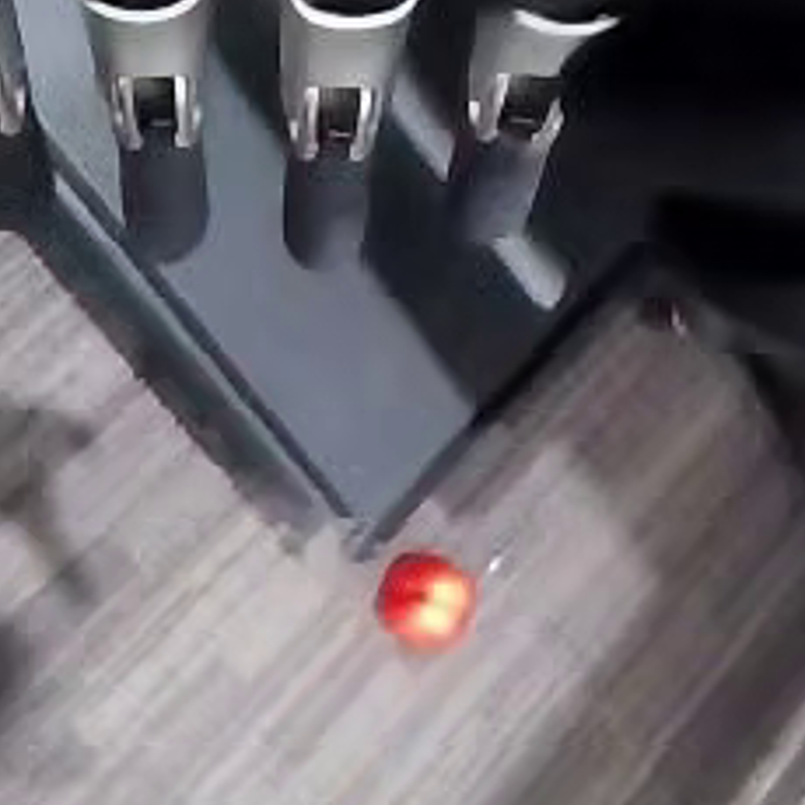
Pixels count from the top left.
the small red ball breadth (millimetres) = 63
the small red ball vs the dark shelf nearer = dark shelf
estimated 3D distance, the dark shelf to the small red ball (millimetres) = 196
